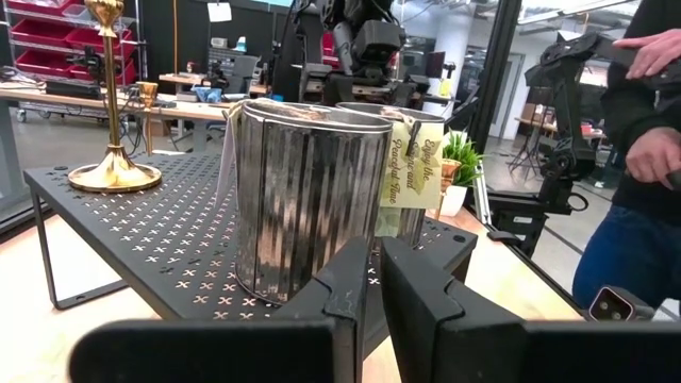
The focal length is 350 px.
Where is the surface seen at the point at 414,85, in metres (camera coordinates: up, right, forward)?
(0.151, 0.098, 0.476)

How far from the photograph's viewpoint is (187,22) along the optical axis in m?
3.65

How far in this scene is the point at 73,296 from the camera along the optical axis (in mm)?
342

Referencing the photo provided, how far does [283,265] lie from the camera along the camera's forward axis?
0.17 meters

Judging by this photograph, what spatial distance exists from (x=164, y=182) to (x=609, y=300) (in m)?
0.50

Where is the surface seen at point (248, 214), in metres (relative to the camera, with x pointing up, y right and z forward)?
(-0.009, -0.045, 0.165)

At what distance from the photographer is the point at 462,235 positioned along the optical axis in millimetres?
276

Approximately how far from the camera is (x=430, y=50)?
402.0 centimetres

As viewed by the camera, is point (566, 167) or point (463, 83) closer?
point (566, 167)

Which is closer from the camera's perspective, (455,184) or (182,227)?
(182,227)

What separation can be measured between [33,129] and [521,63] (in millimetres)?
5450

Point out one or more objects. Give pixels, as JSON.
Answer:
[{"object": "person", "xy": [649, 160]}]

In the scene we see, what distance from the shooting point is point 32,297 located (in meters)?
0.34

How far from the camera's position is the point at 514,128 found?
13.113 ft

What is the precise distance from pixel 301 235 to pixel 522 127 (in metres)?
4.39

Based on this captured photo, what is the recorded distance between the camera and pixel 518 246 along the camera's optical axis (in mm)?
625

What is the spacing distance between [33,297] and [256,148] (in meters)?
0.35

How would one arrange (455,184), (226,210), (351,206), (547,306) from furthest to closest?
(455,184)
(547,306)
(226,210)
(351,206)
